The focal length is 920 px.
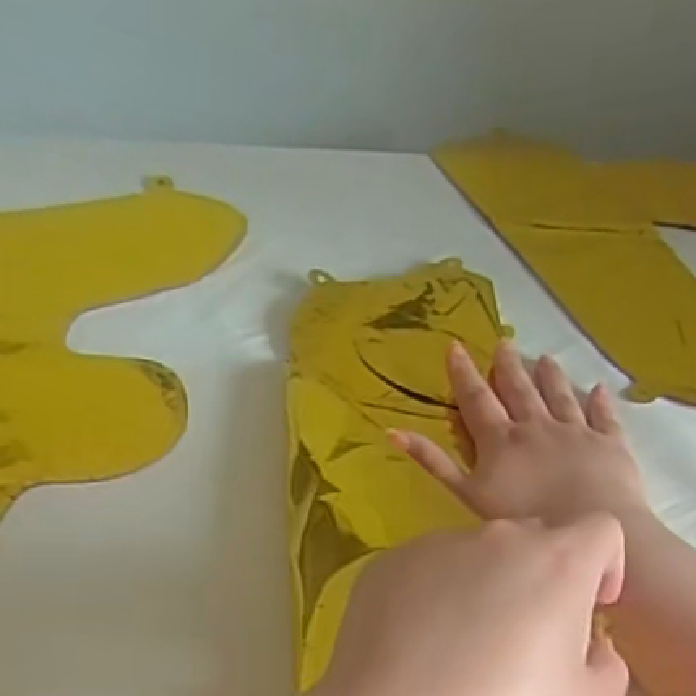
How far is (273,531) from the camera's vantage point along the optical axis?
44.9 cm

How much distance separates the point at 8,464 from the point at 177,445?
0.269 feet

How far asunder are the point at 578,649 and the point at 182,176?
1.812 feet

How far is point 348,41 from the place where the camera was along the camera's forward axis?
1026 millimetres

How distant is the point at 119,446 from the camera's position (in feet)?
1.670

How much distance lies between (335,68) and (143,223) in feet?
1.445

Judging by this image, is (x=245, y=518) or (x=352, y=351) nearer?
(x=245, y=518)

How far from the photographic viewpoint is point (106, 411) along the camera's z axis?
1.732 ft

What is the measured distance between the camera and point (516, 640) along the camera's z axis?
26.9 centimetres

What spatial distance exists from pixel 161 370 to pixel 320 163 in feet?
0.905

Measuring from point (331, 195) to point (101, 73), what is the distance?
1.343 feet

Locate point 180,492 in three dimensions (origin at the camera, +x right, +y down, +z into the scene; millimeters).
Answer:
(-82, 77, 482)

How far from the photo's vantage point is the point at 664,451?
0.478 m

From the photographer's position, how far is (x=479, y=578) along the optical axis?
10.98 inches

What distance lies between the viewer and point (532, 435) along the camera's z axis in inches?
18.00

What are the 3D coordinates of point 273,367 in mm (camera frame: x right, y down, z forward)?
(-40, 15, 549)

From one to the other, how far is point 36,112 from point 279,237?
462mm

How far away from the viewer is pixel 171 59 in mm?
1023

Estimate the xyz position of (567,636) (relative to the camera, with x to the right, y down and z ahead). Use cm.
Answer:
(6.9, 9.2, 27.4)
